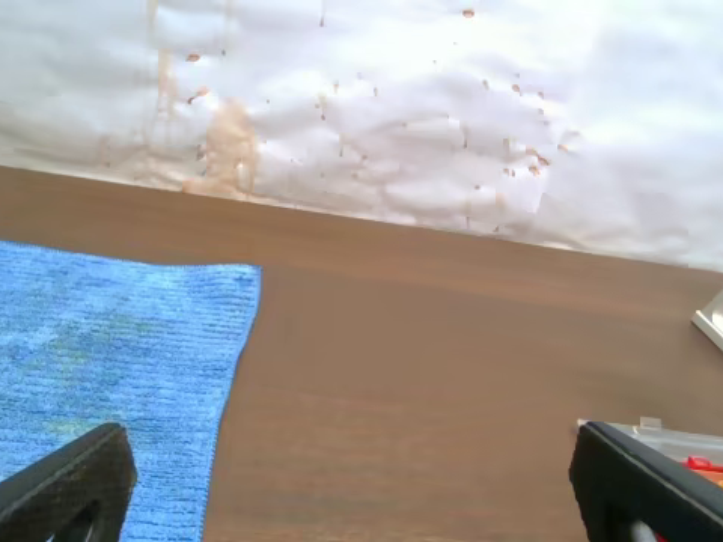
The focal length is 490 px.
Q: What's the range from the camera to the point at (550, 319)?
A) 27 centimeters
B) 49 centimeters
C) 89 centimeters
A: B)
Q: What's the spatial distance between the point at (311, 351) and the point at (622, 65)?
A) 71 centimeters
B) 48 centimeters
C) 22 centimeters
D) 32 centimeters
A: B)
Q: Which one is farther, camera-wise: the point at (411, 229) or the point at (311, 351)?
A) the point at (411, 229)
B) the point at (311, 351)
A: A)
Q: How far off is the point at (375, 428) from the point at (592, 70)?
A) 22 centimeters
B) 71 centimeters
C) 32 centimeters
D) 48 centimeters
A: D)
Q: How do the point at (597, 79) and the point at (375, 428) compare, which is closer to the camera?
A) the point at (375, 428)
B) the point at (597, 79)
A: A)
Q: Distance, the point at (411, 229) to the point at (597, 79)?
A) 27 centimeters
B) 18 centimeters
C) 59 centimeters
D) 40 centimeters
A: A)
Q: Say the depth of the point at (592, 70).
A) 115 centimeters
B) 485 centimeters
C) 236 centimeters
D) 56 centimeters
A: D)
